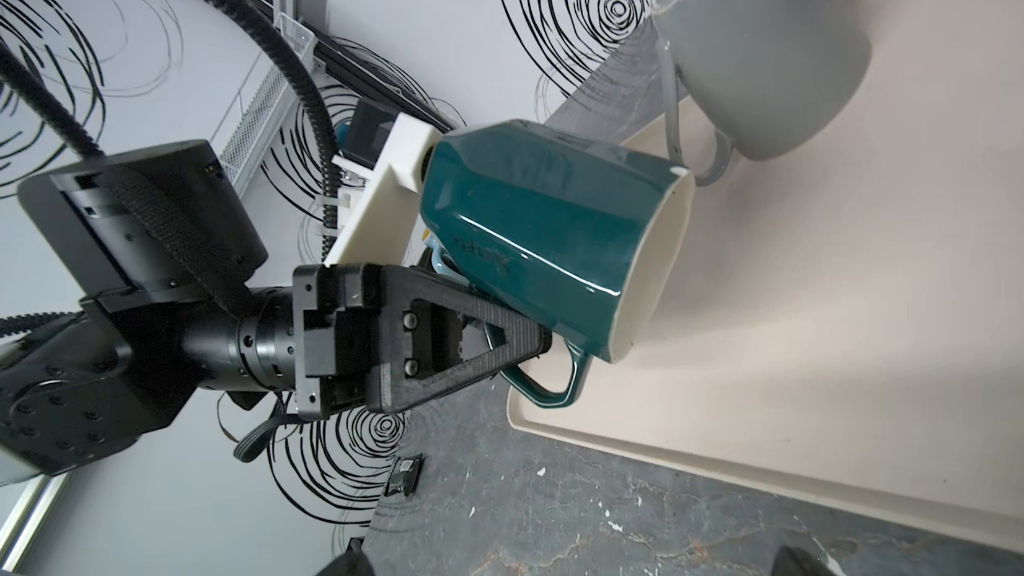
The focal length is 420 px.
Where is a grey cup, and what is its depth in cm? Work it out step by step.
Pixel: (764, 47)
Endpoints: (663, 76), (870, 51)
Span in pixels = √((870 - 663)² + (76 - 51)²) = 209 px
Physical span ≈ 10.9 cm
Depth = focal length × physical span / span in pixels = 420 × 10.9 / 209 = 21.9 cm
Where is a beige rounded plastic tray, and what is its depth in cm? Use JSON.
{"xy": [909, 346], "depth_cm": 16.0}
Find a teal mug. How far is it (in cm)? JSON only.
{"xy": [557, 215], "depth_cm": 15.7}
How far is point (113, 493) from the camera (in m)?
0.57
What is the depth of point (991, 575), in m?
0.12
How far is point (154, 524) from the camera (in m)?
0.59
